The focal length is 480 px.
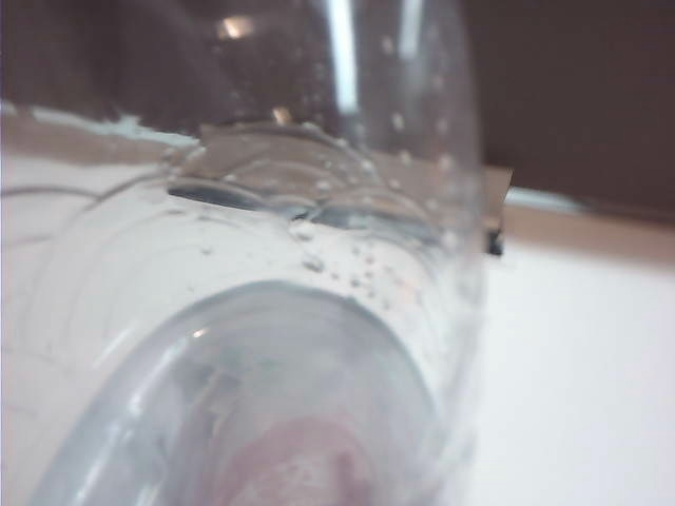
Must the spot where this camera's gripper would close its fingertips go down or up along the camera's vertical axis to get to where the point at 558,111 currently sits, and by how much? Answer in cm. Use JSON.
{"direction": "up", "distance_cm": 18.7}

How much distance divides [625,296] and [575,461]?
21.4 cm

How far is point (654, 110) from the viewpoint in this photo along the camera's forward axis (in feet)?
1.62

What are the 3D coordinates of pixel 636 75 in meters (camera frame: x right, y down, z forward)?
(0.292, -0.176, 0.480)

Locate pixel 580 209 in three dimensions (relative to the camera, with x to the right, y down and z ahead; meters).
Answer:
(0.288, -0.051, 0.586)

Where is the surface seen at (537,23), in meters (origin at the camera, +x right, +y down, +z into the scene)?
(0.191, -0.224, 0.474)

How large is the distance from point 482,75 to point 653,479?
398 millimetres

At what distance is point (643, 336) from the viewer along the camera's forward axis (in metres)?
0.38

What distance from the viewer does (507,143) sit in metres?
0.54

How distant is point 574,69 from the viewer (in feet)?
1.60

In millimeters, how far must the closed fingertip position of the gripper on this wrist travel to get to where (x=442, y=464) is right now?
207

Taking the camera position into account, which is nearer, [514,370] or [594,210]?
[514,370]

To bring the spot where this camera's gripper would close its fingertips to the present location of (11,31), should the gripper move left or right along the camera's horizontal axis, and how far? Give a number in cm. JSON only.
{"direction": "left", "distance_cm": 40.8}

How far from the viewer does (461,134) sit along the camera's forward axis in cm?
55.3

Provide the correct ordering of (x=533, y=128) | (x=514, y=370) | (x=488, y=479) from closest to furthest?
(x=488, y=479), (x=514, y=370), (x=533, y=128)

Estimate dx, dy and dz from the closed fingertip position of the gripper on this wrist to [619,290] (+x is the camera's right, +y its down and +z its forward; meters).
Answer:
(0.262, -0.001, 0.347)

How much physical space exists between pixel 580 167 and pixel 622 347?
24.5 centimetres

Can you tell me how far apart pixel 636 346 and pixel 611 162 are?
0.24 metres

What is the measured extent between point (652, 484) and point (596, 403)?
60mm

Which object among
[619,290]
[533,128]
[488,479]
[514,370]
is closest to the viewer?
[488,479]

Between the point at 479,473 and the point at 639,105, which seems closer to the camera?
the point at 479,473

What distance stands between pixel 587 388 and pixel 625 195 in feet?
1.02

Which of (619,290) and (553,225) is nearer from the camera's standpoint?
(619,290)

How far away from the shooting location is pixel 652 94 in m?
0.49

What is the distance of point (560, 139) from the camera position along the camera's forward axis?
1.734 ft

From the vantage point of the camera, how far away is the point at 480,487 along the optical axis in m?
0.26

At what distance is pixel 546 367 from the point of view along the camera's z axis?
1.131ft
